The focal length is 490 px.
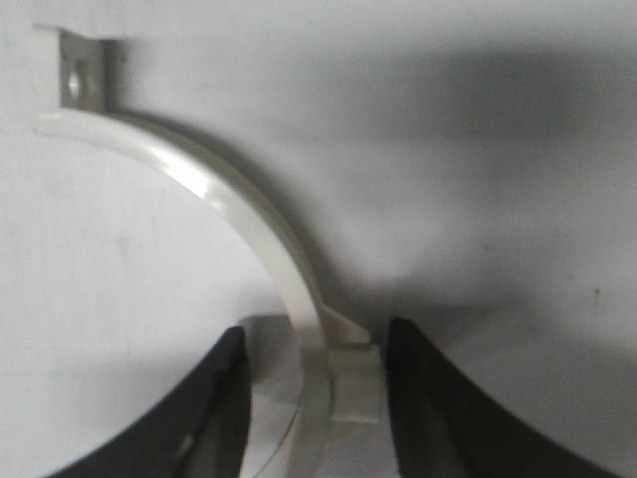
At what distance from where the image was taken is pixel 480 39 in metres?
0.117

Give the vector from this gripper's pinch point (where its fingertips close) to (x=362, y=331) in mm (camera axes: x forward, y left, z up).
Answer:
(3, -9, 7)

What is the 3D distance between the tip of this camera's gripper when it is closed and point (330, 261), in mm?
25

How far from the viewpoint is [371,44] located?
0.385 ft

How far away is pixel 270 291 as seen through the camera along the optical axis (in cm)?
12.8

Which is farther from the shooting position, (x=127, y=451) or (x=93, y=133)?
(x=93, y=133)

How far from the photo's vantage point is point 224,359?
3.72 inches

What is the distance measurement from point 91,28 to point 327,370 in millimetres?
99

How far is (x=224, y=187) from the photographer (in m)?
0.105

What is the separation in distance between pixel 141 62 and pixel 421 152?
2.81 inches

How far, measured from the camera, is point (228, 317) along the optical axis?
12.9 centimetres

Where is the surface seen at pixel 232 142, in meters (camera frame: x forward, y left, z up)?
(0.122, 0.021, 0.021)

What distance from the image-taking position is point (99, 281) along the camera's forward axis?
5.02 inches

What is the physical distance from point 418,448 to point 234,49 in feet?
0.312

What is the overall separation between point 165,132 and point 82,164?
0.086 feet

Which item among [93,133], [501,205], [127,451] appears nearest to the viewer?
[127,451]

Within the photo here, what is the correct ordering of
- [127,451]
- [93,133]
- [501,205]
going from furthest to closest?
[501,205]
[93,133]
[127,451]

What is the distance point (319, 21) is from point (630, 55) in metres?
0.074

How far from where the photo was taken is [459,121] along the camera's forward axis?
12.0cm

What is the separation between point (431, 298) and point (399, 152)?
0.127 feet

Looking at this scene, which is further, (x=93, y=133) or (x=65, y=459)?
(x=65, y=459)

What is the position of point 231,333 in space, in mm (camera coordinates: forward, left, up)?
(109, 19, -24)

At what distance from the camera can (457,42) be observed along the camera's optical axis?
0.384 ft

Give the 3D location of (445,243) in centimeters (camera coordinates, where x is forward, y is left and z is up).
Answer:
(12.5, -3.3, -0.4)

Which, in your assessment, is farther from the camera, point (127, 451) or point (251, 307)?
point (251, 307)

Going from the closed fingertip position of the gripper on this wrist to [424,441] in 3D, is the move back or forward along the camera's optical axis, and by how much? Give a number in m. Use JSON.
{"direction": "back", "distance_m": 0.032}

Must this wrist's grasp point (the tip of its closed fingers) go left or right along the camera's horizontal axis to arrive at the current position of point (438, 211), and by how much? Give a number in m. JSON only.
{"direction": "right", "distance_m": 0.028}
